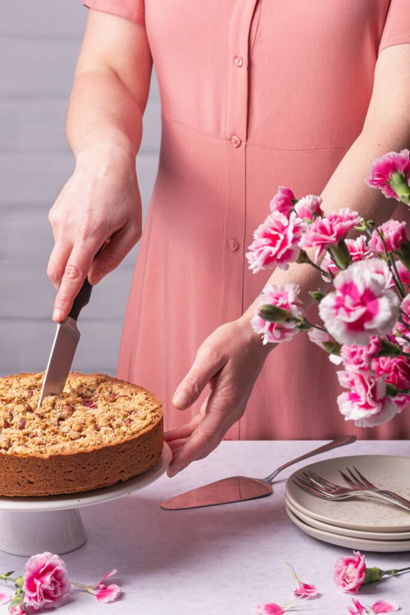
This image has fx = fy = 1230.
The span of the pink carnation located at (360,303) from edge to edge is seven centimetres.
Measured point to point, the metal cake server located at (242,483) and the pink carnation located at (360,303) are fifty-four centimetres apart.
